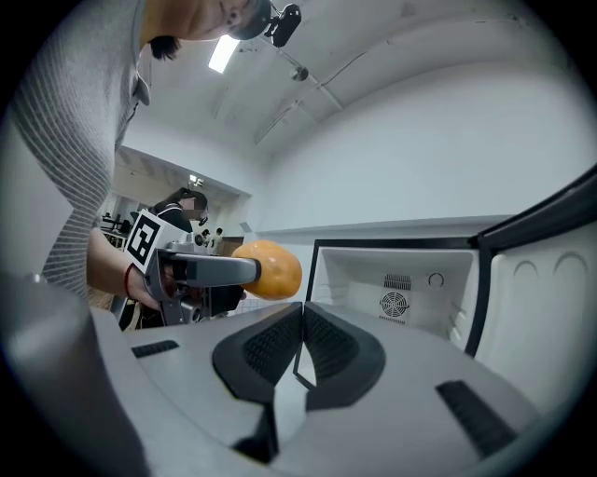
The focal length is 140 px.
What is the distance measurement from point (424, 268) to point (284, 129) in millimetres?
2743

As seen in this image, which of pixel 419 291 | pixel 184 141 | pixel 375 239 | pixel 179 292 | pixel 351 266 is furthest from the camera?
pixel 184 141

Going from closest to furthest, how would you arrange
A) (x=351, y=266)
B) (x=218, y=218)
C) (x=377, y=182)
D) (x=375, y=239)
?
(x=375, y=239) < (x=351, y=266) < (x=377, y=182) < (x=218, y=218)

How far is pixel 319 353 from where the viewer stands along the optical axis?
0.08m

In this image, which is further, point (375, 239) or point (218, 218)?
point (218, 218)

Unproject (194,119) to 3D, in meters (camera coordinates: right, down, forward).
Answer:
(-1.843, -2.003, 1.682)

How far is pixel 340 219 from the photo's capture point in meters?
1.17

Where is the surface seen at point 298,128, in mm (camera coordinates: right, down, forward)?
(-28, -1825, 2072)

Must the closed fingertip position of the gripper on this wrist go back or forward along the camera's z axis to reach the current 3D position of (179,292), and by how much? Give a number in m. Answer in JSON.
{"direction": "forward", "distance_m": 0.023}

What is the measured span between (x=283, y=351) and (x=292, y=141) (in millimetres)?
2890

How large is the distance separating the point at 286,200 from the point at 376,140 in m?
1.28

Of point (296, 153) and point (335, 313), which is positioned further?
point (296, 153)

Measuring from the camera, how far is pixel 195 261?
0.12 meters

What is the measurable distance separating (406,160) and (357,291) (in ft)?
3.24

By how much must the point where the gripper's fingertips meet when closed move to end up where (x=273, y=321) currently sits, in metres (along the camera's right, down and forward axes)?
(-0.009, -0.001, -0.031)

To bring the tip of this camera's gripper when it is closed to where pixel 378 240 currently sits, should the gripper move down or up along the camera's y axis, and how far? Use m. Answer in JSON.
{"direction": "up", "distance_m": 0.039}

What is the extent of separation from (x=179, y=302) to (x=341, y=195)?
1280 millimetres

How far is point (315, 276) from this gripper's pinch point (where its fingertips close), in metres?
0.31

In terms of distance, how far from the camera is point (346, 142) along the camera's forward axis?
1.31 m

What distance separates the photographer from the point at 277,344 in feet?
0.25

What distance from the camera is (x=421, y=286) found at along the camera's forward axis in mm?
345

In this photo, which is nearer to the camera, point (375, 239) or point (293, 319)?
point (293, 319)

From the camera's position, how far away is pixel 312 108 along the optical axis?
1.62m

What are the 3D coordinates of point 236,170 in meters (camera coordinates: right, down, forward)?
(-1.153, -1.149, 2.282)

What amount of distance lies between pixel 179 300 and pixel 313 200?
1.45 meters

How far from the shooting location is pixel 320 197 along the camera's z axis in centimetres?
141.7

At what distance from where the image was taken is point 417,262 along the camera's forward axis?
30.8 centimetres
